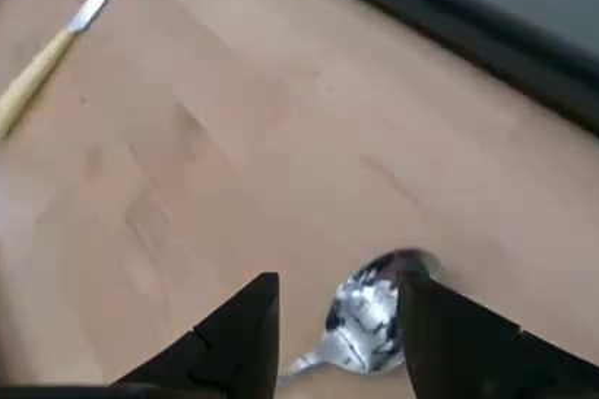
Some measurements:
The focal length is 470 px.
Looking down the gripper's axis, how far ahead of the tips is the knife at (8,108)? About 30.3 centimeters
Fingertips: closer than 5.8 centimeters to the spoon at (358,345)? No
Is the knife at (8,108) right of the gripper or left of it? Left
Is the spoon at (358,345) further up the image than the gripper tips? No
